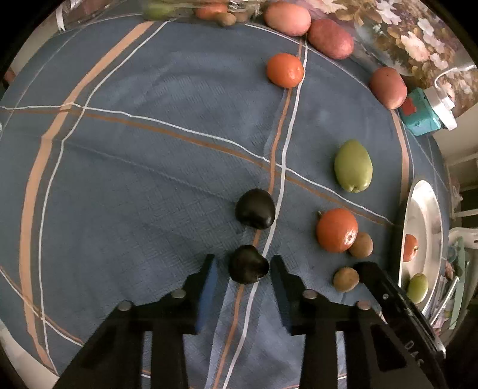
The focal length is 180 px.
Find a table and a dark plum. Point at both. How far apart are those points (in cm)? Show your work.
Table: at (149, 179), depth ~ 11.6 cm
Dark plum: at (248, 265), depth ~ 11.1 cm
Difference across the image ~ 8.8 cm
Depth difference = 11.6 - 11.1 = 0.5 cm
Distance = sqrt(difference across the image**2 + depth difference**2) = sqrt(8.8**2 + 0.5**2) = 8.8 cm
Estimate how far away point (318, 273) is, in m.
0.14
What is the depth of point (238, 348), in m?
0.12
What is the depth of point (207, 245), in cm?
12.1
